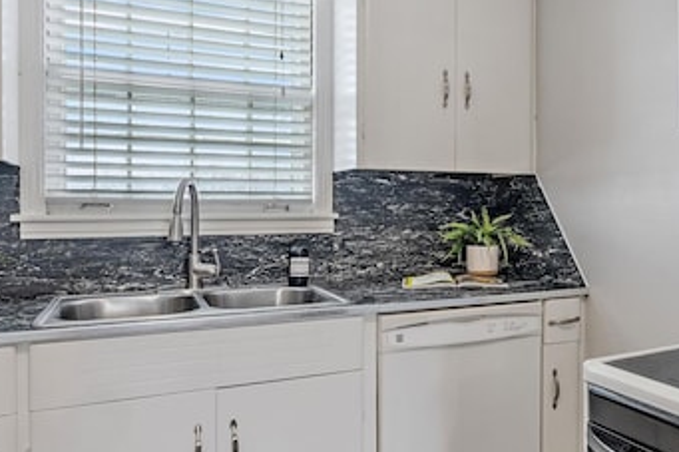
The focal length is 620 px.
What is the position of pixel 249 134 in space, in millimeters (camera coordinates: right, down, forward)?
(-335, -362, 2523)

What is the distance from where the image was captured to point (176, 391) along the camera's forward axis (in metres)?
1.81

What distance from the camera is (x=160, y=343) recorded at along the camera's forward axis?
5.90 feet

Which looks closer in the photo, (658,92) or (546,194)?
(658,92)

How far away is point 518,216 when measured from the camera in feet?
8.80

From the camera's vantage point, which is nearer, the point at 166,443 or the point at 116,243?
the point at 166,443

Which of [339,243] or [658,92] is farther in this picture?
[339,243]

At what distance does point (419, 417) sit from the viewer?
204 cm

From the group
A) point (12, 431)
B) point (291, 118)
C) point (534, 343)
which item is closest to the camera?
point (12, 431)

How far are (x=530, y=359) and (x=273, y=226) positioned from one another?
111 cm

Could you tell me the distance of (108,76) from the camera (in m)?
2.37

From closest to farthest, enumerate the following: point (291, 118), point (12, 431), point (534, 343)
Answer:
point (12, 431), point (534, 343), point (291, 118)

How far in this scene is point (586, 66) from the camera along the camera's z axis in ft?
7.20

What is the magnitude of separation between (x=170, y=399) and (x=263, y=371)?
254mm

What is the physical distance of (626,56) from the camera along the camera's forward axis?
78.0 inches

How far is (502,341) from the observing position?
6.94 ft

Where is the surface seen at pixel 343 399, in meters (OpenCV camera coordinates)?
(0.02, 0.54, 1.96)

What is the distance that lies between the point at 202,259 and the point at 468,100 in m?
1.20

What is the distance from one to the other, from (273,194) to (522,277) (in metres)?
1.11

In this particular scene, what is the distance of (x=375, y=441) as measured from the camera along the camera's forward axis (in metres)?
2.00

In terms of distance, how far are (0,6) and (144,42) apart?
0.49 m

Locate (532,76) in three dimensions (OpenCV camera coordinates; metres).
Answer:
(0.83, -0.64, 2.52)

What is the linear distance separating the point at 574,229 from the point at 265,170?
1242mm
